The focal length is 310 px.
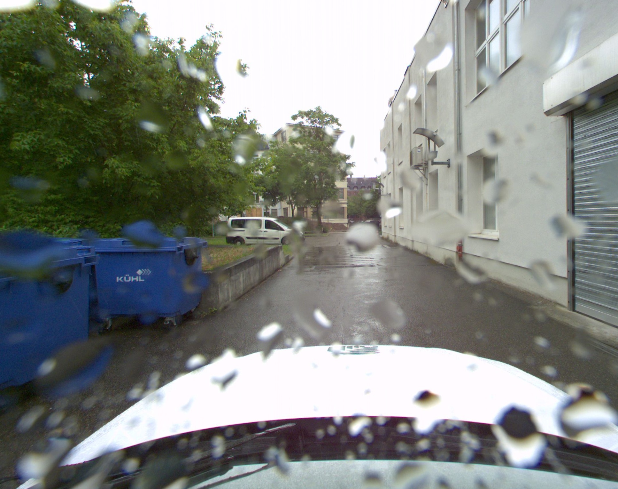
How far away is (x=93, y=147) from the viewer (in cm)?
767

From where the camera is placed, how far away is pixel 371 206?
7662 centimetres

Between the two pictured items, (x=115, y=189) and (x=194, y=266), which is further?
(x=115, y=189)

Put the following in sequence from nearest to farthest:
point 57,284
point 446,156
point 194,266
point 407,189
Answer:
point 57,284 → point 194,266 → point 446,156 → point 407,189

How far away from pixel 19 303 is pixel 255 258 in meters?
5.01

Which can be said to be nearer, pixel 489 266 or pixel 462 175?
pixel 489 266

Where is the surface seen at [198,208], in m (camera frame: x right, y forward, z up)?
(-4.00, 12.09, 1.34)

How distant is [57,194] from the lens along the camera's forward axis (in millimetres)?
7740

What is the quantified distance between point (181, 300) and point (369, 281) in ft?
14.9

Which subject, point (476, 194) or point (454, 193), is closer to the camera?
point (476, 194)

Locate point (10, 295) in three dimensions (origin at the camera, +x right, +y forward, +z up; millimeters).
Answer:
(-2394, 2898, -393)

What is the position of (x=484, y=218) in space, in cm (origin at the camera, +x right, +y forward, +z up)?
(523, 858, 76)

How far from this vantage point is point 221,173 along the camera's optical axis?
9.64 metres

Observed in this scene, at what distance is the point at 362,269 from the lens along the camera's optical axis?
9.91 meters

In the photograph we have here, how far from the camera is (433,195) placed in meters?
11.7

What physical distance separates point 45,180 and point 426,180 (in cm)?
1139

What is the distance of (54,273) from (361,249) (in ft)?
45.8

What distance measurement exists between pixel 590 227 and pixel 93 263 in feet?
21.4

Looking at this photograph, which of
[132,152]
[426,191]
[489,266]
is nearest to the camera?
[489,266]

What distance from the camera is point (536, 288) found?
553 cm

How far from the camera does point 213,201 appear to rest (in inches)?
403

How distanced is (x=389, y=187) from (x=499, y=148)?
14424 mm

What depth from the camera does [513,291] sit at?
5971 mm
